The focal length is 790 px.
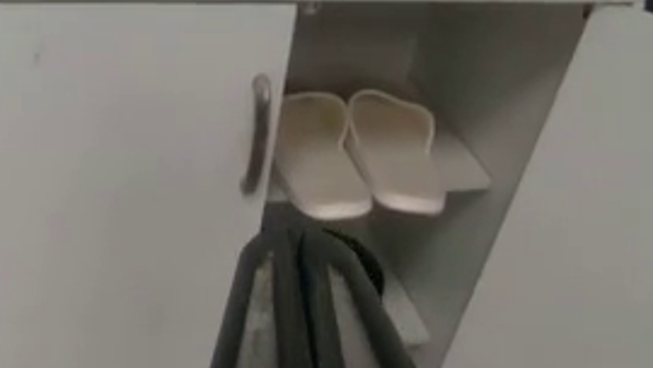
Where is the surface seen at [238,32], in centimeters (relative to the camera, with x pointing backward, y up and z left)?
(-55.3, 10.2, 6.2)

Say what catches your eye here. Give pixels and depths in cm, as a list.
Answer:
- white slippers [361, 148]: 81.0 cm

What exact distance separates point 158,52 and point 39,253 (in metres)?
0.189

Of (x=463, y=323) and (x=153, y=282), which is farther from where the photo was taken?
(x=463, y=323)

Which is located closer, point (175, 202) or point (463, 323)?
point (175, 202)

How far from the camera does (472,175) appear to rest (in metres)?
0.847

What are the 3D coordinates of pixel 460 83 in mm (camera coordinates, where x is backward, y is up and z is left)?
(-902, 106, -142)

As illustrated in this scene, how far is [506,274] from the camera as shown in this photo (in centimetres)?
81.4

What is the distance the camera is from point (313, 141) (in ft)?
2.602

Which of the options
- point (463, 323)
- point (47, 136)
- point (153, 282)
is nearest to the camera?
point (47, 136)

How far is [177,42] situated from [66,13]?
7.7cm

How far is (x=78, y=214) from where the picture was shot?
58.8cm

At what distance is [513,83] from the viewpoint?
31.55 inches

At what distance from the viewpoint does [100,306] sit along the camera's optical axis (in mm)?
652

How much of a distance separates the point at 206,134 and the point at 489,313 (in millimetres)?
402

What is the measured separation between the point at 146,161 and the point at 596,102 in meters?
0.379

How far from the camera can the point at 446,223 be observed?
3.064 ft

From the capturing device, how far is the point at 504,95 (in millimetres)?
816
